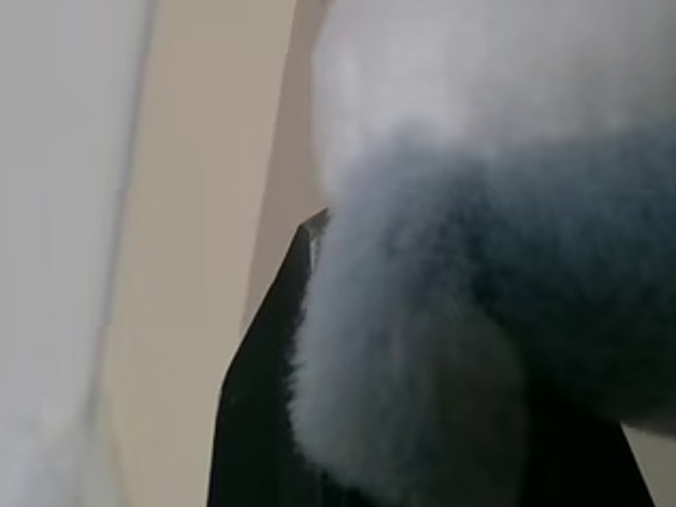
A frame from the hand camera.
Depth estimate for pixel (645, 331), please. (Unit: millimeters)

66

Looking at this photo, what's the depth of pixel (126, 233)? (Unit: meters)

0.655

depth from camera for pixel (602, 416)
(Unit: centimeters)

6.9

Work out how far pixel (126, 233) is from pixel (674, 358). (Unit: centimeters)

62.0

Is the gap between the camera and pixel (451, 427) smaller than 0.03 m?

No

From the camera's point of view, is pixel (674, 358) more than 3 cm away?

Yes

